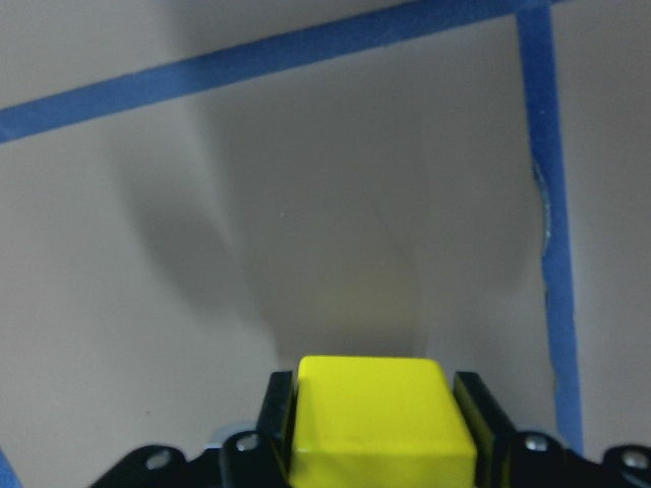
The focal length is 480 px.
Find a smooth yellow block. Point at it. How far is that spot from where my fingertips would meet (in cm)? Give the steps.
Where the fingertips would meet: pixel (368, 358), depth ≈ 15.9 cm
Smooth yellow block: pixel (380, 424), depth ≈ 12.9 cm
Forward = object depth - fingertip depth = 12.9 - 15.9 = -3.0 cm
Right of the fingertips ≈ 0.1 cm
Down from the fingertips ≈ 1.1 cm
Straight-line distance = √(forward² + right² + down²) = √((-3.0)² + 0.1² + 1.1²) = 3.2 cm
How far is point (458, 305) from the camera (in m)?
0.182
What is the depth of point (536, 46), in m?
0.150
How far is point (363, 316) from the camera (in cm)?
18.6
